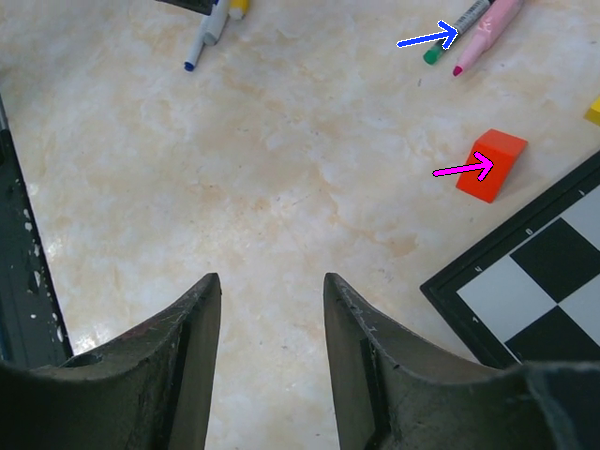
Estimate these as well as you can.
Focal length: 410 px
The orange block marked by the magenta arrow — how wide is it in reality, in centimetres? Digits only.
2.6
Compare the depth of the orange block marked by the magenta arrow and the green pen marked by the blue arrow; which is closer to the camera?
orange block
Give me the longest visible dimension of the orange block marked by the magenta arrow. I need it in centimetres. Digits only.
4.6
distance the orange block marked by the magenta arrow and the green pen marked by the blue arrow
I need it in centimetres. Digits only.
11.4
